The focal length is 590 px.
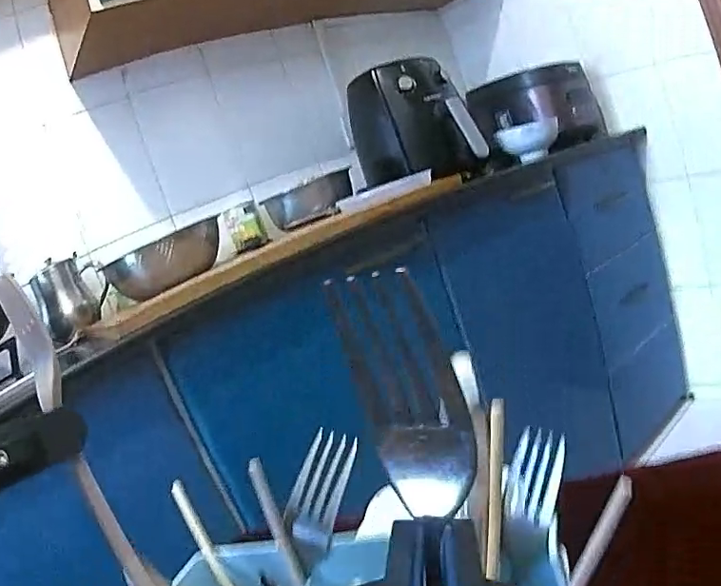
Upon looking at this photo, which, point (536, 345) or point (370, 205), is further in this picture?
point (536, 345)

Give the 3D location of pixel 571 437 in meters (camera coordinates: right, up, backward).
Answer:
(0.444, -0.298, -1.148)

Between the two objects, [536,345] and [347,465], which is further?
[536,345]

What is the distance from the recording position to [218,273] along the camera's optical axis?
2.402ft

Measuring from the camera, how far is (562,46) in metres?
1.431

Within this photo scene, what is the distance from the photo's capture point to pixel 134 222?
3.854 feet

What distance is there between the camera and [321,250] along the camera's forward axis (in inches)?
32.58

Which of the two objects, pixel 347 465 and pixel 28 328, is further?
pixel 347 465

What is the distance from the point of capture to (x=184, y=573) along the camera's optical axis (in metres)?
0.273

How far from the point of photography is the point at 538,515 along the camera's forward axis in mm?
208

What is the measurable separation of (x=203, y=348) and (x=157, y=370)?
6.7cm

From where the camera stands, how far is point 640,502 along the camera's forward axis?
0.386m

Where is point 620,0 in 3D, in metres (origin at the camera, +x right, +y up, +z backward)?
(0.621, 0.772, -1.246)

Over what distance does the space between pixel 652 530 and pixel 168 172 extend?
3.808 ft

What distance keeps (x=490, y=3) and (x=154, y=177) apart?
3.474ft

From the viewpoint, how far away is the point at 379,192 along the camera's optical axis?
0.932 m

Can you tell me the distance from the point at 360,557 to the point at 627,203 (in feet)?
4.258

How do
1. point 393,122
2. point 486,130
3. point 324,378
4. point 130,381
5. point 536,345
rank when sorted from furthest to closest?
point 486,130, point 393,122, point 536,345, point 324,378, point 130,381

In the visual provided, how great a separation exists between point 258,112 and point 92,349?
84.4 cm

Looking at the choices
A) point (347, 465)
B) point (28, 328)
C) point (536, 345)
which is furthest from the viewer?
point (536, 345)

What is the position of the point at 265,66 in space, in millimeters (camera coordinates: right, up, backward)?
(-242, 567, -1365)

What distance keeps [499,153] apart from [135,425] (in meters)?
0.925

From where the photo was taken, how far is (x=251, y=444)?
2.472ft
